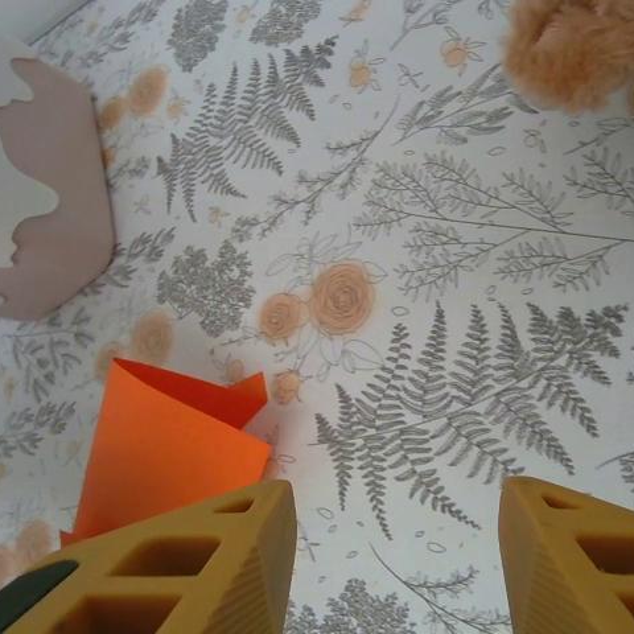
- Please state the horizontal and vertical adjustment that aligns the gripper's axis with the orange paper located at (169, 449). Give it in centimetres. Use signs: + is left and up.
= [+11.6, -10.7]
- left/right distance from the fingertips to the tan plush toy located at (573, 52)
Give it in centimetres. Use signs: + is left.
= -6.1
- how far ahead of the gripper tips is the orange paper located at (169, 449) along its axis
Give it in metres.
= 0.139
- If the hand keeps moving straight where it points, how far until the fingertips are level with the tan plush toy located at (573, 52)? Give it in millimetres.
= 130
